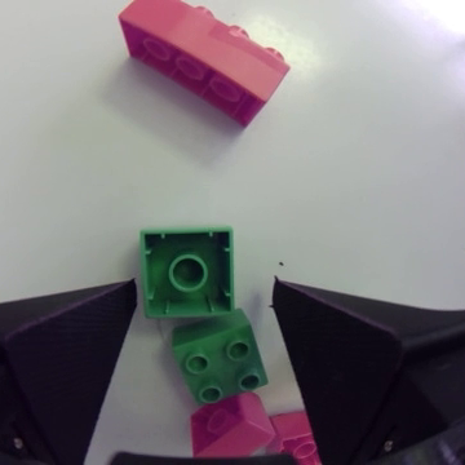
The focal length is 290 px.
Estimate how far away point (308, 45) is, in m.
0.12
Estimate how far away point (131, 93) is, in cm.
11.9
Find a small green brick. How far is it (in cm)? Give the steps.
Location: (185, 253)
Endpoints: (186, 228), (188, 316)
Apparent span = √((188 - 186)² + (316 - 228)²) = 88 px
Physical span ≈ 3.1 cm
Distance from the camera = focal length × physical span / apparent span = 290 × 3.1 / 88 = 10.2 cm
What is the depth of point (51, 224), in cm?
11.7
